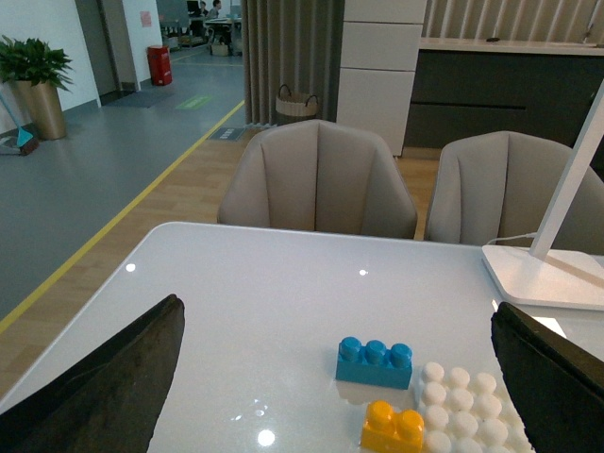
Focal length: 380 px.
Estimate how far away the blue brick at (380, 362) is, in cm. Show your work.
True size ≈ 9.2 cm
Opposite edges: (338, 357), (411, 367)
Apparent size = √((411 - 338)² + (367 - 357)²) = 74 px
Distance from the camera = focal length · true size / apparent size = 380 · 9.2 / 74 = 47.2 cm
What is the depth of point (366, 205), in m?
0.928
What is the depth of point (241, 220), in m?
0.899
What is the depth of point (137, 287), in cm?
67.4
